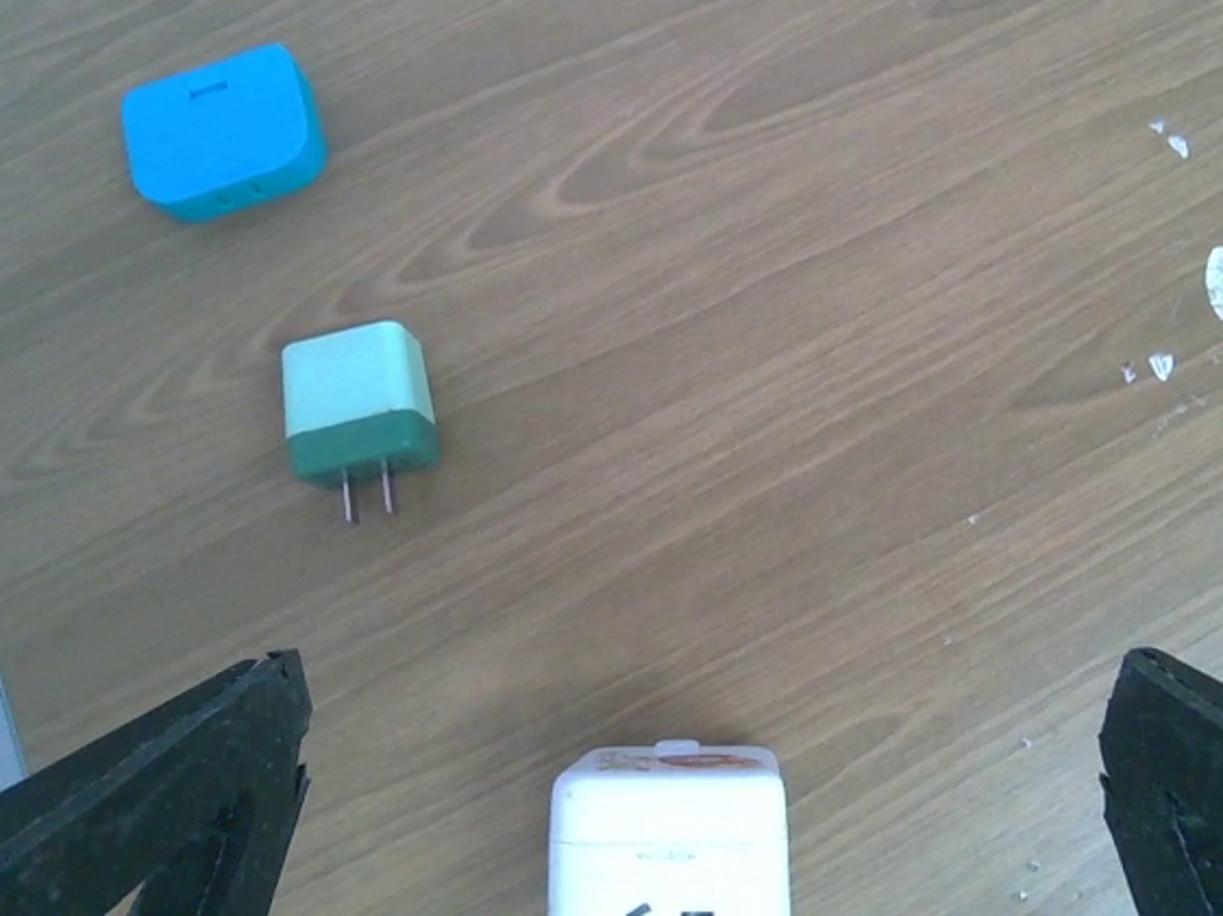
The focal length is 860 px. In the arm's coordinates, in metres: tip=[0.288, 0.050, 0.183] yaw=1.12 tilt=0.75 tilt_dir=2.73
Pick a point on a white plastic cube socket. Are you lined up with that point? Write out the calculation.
White plastic cube socket: pixel (669, 827)
Where the gripper would land, going straight down: (725, 683)
Error right in the image ~ -0.013 m
Error up in the image ~ -0.031 m
Image right, in the arm's axes = (cos(yaw), sin(yaw)) = (cos(1.12), sin(1.12)) = (0.436, 0.900)
Image up, in the arm's axes = (-sin(yaw), cos(yaw)) = (-0.900, 0.436)
Move = error right * image right + error up * image up = -0.013 * (0.436, 0.900) + (-0.031) * (-0.900, 0.436) = (0.022, -0.025) m
Target = tip + move = (0.288, 0.050) + (0.022, -0.025) = (0.310, 0.025) m
Distance to move = sqrt(0.022**2 + (-0.025)**2) = 0.033 m
Lined up (within 0.02 m)? 0.033 >= 0.02, so no
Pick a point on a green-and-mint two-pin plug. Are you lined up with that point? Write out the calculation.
Green-and-mint two-pin plug: pixel (360, 414)
Where the gripper would land, going straight down: (725, 683)
Error right in the image ~ -0.110 m
Error up in the image ~ 0.080 m
Image right, in the arm's axes = (cos(yaw), sin(yaw)) = (cos(1.12), sin(1.12)) = (0.436, 0.900)
Image up, in the arm's axes = (-sin(yaw), cos(yaw)) = (-0.900, 0.436)
Move = error right * image right + error up * image up = -0.110 * (0.436, 0.900) + 0.080 * (-0.900, 0.436) = (-0.120, -0.064) m
Target = tip + move = (0.288, 0.050) + (-0.120, -0.064) = (0.168, -0.014) m
Distance to move = sqrt((-0.120)**2 + (-0.064)**2) = 0.136 m
Lined up (within 0.02 m)? 0.136 >= 0.02, so no
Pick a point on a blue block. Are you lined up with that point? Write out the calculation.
Blue block: pixel (225, 138)
Where the gripper would land, going straight down: (725, 683)
Error right in the image ~ -0.175 m
Error up in the image ~ 0.187 m
Image right, in the arm's axes = (cos(yaw), sin(yaw)) = (cos(1.12), sin(1.12)) = (0.436, 0.900)
Image up, in the arm's axes = (-sin(yaw), cos(yaw)) = (-0.900, 0.436)
Move = error right * image right + error up * image up = -0.175 * (0.436, 0.900) + 0.187 * (-0.900, 0.436) = (-0.245, -0.076) m
Target = tip + move = (0.288, 0.050) + (-0.245, -0.076) = (0.043, -0.026) m
Distance to move = sqrt((-0.245)**2 + (-0.076)**2) = 0.257 m
Lined up (within 0.02 m)? 0.257 >= 0.02, so no
